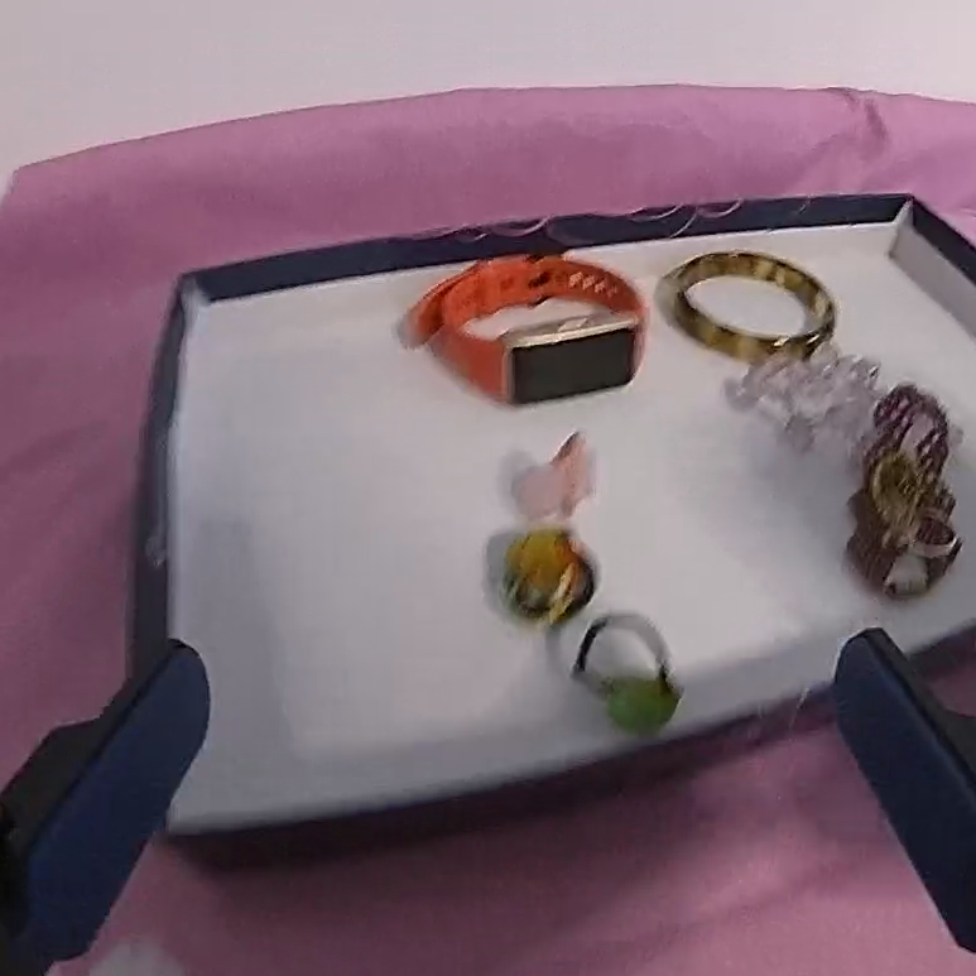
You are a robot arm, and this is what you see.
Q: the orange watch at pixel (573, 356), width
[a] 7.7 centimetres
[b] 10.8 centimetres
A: [a]
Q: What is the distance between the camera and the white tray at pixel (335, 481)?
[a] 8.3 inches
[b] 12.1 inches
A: [a]
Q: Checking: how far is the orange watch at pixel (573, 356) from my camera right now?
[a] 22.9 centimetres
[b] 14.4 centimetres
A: [a]
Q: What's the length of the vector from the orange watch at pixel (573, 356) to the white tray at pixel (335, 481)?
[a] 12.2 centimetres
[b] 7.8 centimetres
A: [b]
